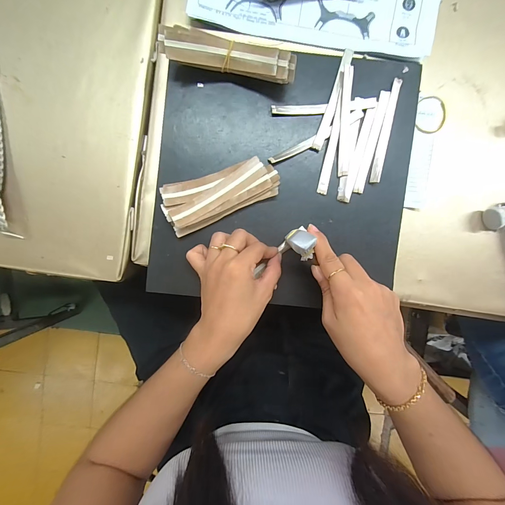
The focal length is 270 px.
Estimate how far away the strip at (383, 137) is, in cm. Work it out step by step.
Endpoints: (397, 78), (373, 183)
Physical size ≈ 12.8 cm
Apparent size = sqrt((397 - 373)^2 + (183 - 78)^2) = 108 px
Distance = focal length * physical size / apparent size = 270 * 12.8 / 108 = 32.0 cm
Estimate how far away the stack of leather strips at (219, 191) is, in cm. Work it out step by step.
Endpoints: (165, 218), (276, 170)
Physical size ≈ 14.1 cm
Apparent size = sqrt((276 - 165)^2 + (218 - 170)^2) = 121 px
Distance = focal length * physical size / apparent size = 270 * 14.1 / 121 = 31.5 cm
